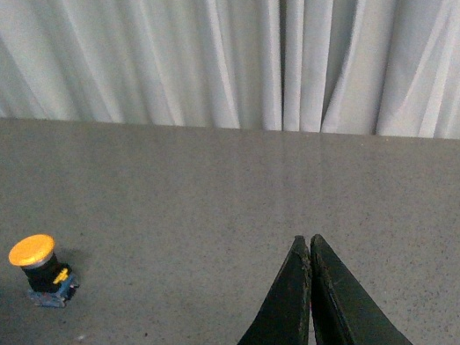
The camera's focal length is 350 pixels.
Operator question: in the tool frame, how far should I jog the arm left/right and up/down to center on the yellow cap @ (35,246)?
left: 241 mm, then down: 160 mm

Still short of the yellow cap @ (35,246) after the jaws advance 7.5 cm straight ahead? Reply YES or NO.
YES

